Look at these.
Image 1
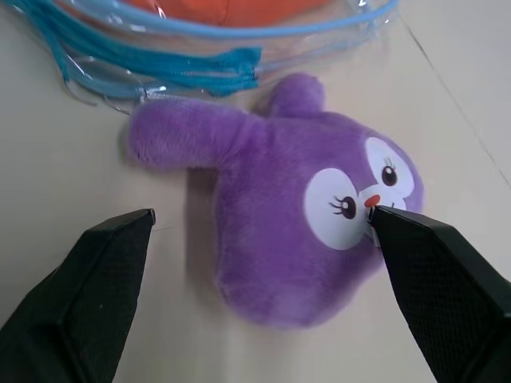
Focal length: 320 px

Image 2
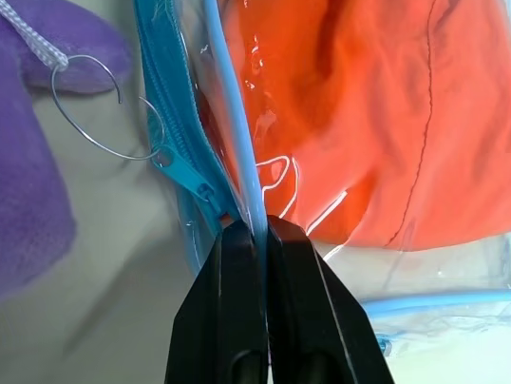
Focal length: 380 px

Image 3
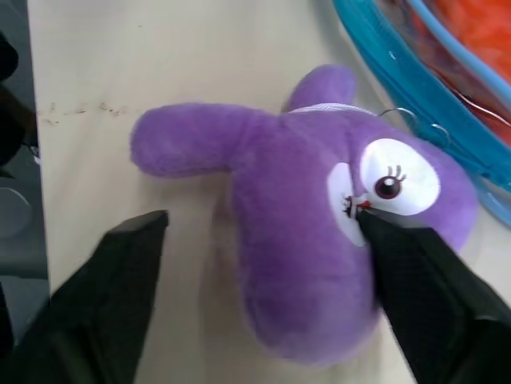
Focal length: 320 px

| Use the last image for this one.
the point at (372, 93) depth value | 0.156 metres. |
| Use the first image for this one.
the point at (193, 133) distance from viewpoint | 0.116 metres. |
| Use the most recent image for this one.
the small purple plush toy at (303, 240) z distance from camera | 0.088 metres. |
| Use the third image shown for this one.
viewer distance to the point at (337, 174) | 0.096 metres. |
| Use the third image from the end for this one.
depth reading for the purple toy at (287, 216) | 0.107 metres. |
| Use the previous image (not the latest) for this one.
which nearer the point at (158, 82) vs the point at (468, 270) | The point at (158, 82). |
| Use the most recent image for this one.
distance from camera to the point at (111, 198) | 0.135 metres. |
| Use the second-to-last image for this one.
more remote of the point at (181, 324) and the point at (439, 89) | The point at (439, 89). |
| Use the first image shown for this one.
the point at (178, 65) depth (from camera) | 0.141 metres. |
